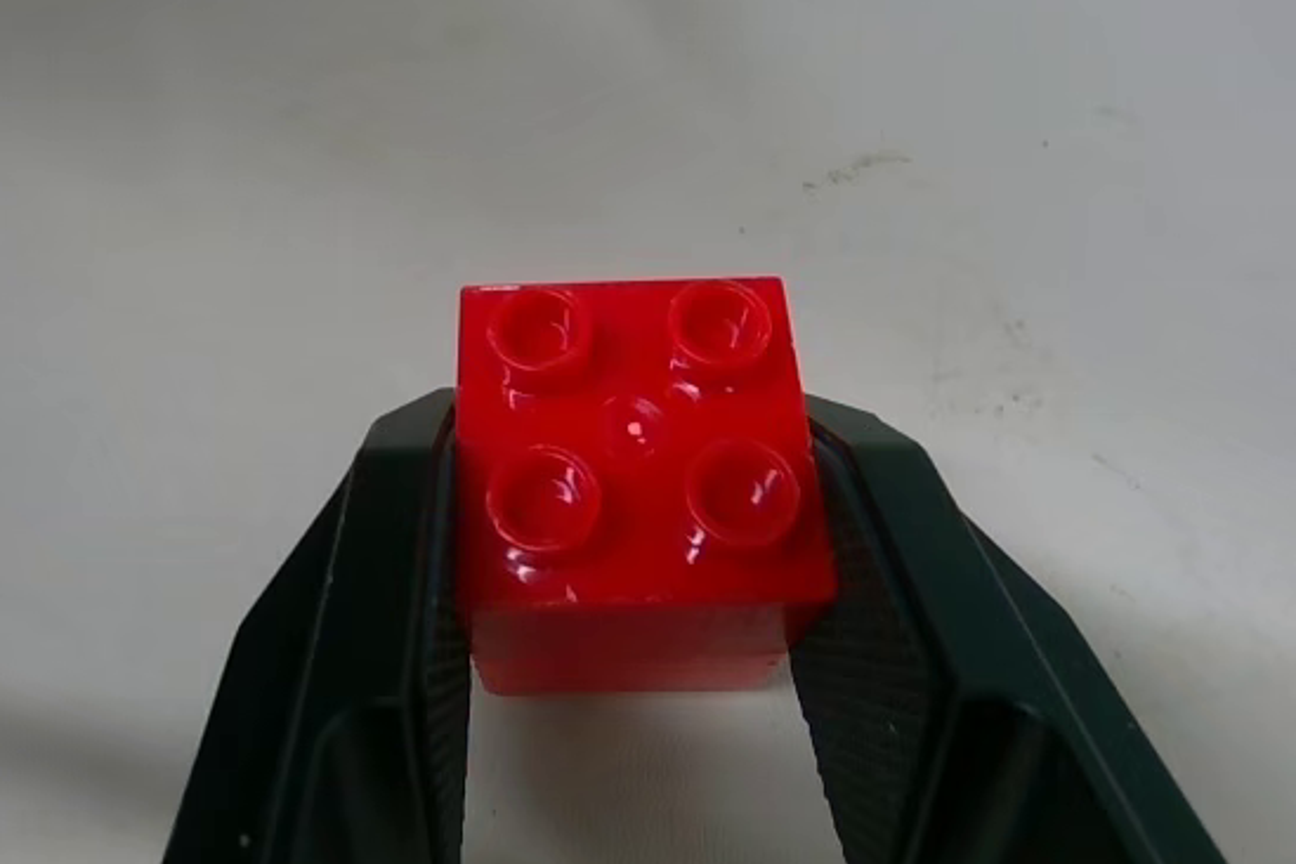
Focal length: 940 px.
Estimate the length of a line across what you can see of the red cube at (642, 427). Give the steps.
Physical size: about 4.0 cm
Edge pixels: (639, 281), (649, 687)
Apparent size = sqrt((649 - 639)^2 + (687 - 281)^2) = 406 px
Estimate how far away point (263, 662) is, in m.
0.062
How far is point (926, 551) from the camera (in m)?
0.067
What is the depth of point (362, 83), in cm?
13.8
